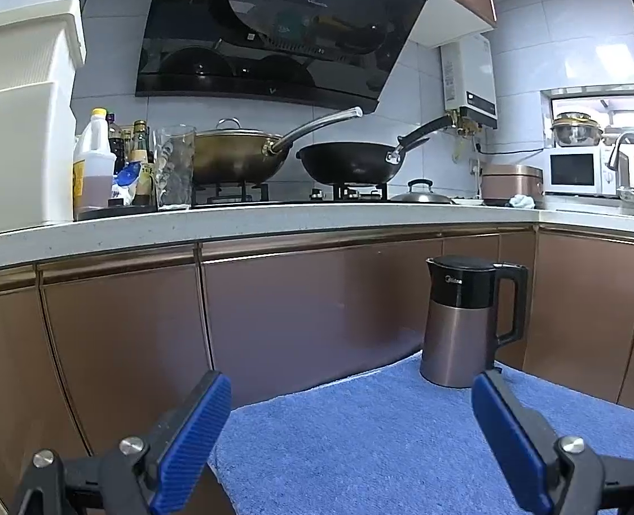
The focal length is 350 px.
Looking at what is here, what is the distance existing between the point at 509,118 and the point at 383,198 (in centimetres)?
119.1

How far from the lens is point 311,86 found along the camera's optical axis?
1.111 m

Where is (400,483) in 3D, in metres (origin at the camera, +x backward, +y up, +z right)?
(-0.361, -0.285, 0.099)

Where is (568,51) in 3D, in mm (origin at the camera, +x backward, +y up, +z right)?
(-1240, 1153, 1304)

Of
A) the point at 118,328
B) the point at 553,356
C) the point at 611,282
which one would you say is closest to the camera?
the point at 118,328

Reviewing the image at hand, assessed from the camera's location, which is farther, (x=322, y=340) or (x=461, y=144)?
(x=461, y=144)

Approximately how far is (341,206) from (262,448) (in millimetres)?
426

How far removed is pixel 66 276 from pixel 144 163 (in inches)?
17.80

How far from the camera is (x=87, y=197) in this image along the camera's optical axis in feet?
1.837

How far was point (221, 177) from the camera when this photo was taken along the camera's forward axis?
0.756 m

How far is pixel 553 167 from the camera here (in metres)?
1.440

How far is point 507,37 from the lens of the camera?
1526 millimetres

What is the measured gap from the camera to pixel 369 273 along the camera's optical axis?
2.232 feet

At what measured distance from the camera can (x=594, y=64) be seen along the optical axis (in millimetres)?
1142

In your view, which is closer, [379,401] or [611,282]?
[379,401]

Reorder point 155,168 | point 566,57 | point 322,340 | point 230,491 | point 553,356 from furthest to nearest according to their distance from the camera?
point 566,57, point 553,356, point 322,340, point 155,168, point 230,491

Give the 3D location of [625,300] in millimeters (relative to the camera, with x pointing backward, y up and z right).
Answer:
(-806, -131, 1020)

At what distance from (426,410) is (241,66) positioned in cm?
103.9

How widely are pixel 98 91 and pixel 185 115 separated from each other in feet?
1.009

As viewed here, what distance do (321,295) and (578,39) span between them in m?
1.928

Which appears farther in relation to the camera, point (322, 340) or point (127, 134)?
point (127, 134)

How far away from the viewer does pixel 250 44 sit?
2.887 ft

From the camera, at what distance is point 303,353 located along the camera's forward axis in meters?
0.616
